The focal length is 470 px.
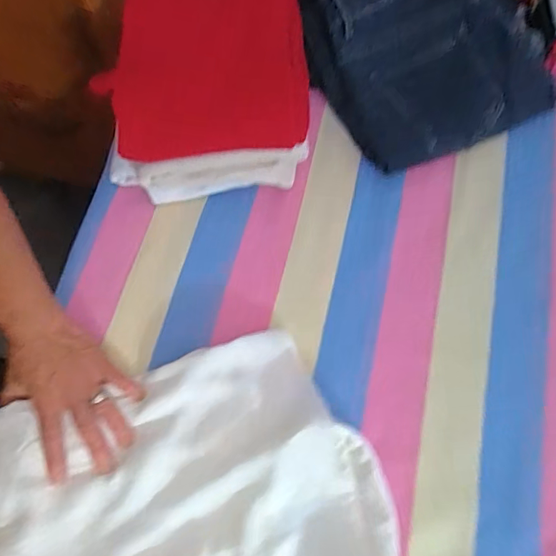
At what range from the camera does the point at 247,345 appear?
0.464 m

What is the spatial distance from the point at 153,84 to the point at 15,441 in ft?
1.255

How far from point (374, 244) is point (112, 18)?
0.457 metres

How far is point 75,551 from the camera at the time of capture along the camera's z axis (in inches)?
16.38

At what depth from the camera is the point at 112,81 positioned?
19.18 inches

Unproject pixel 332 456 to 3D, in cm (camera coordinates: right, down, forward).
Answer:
(4.7, 15.5, 42.1)

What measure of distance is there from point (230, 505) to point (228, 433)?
59mm

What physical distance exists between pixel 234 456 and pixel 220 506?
0.144 ft

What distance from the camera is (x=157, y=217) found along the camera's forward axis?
54.0cm

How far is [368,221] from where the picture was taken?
526 millimetres

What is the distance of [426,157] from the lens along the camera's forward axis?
534 mm

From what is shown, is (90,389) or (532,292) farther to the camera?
(532,292)

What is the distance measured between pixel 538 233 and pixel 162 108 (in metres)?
0.435

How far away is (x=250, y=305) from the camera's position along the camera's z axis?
517mm

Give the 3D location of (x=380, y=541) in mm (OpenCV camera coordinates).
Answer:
(84, 217, 401)

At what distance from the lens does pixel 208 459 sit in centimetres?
43.6

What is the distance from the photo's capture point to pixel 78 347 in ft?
1.513

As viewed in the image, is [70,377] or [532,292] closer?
[70,377]

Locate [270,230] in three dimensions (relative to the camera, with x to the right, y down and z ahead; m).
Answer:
(-0.008, -0.054, 0.534)

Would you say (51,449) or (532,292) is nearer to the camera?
(51,449)

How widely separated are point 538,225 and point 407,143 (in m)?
0.170
